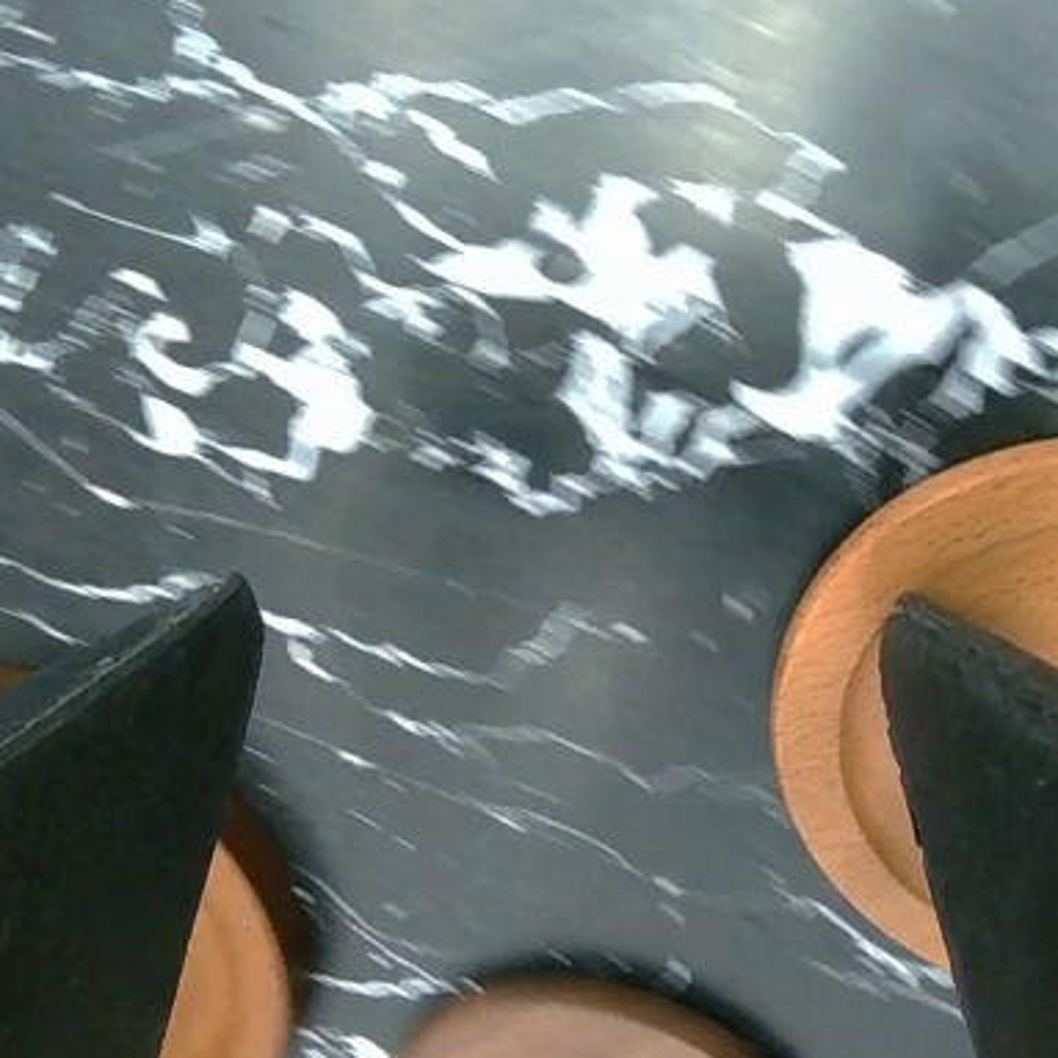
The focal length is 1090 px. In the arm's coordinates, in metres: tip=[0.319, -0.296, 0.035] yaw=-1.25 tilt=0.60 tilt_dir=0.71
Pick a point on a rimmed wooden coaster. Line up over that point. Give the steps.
Rimmed wooden coaster: pixel (526, 1056)
Where the gripper would land: (599, 564)
Offset right in the image ≈ -0.012 m
Offset up in the image ≈ -0.096 m
Image right, in the arm's axes = (cos(yaw), sin(yaw)) = (cos(-1.25), sin(-1.25)) = (0.315, -0.949)
Image up, in the arm's axes = (-sin(yaw), cos(yaw)) = (0.949, 0.315)
Move = offset right × image right + offset up × image up = -0.012 × (0.315, -0.949) + (-0.096) × (0.949, 0.315) = (-0.095, -0.019) m
Target = tip + move = (0.319, -0.296) + (-0.095, -0.019) = (0.224, -0.315) m
Distance to move = √((-0.095)² + (-0.019)²) = 0.097 m
Lined up before moving (within 0.02 m)? 0.097 ≥ 0.02, so no
